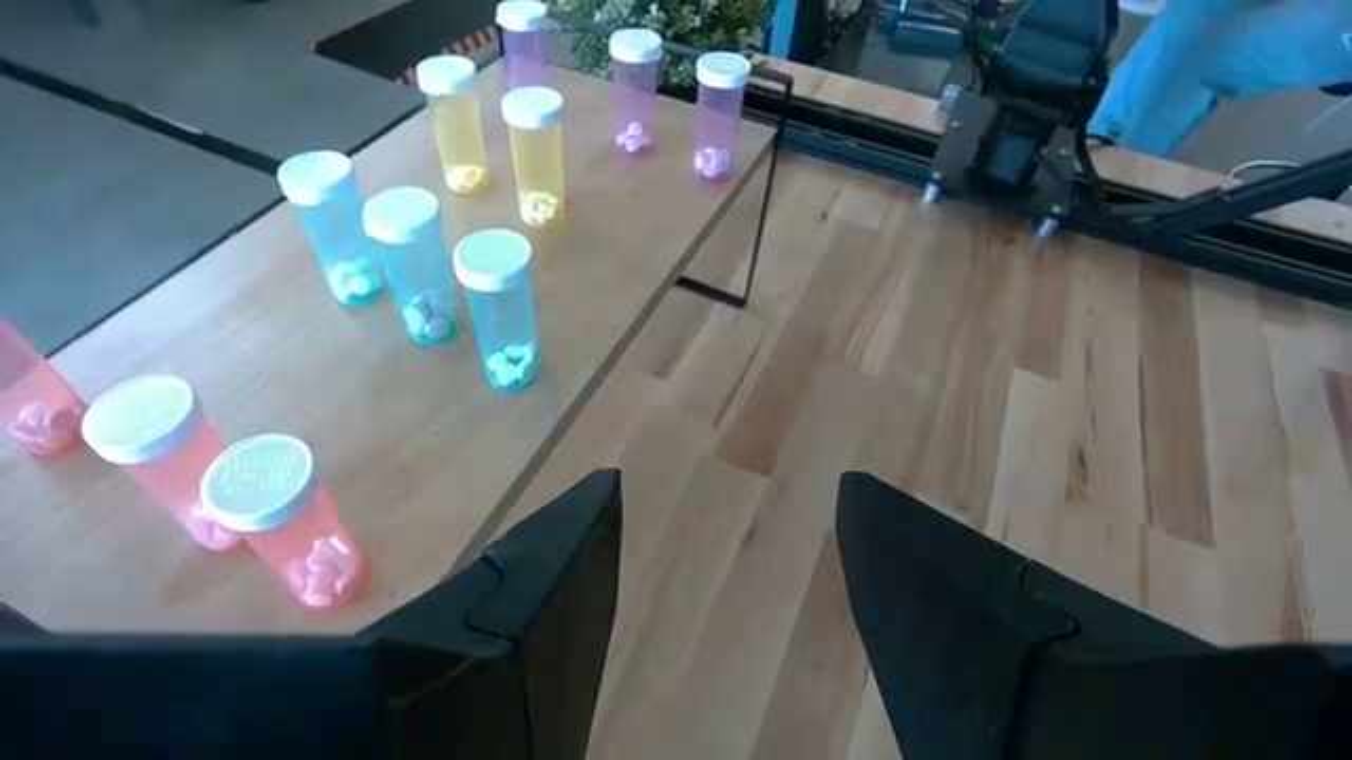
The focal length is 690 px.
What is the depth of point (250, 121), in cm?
211.4
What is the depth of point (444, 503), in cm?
23.5
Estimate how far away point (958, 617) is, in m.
0.070
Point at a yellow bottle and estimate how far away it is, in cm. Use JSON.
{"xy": [533, 104], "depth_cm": 29.8}
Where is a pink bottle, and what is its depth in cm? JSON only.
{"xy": [148, 429], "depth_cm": 17.8}
